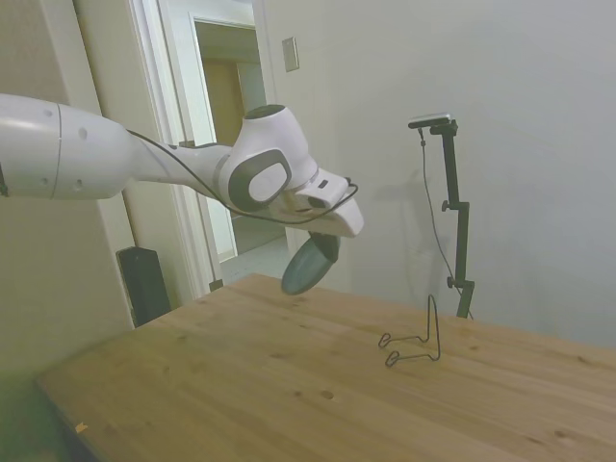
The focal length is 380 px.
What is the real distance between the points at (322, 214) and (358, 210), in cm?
6.4
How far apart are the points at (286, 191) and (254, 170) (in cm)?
10.0
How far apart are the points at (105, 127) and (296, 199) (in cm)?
30.9
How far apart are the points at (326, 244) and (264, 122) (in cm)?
28.6
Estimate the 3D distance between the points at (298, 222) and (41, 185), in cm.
43.1
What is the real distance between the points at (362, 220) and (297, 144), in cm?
17.9
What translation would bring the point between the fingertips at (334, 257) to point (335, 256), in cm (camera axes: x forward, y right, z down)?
-1.6, 0.1, -0.3
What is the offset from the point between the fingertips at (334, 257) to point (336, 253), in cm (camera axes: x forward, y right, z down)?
-1.5, 0.3, -0.9
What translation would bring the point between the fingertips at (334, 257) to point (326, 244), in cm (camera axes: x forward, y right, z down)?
-4.1, -1.8, -2.8
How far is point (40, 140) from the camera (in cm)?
38.4
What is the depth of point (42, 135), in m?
0.385
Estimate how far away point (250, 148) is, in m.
0.567
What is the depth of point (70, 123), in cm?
40.6
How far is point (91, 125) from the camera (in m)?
0.421
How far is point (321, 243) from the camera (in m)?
0.760
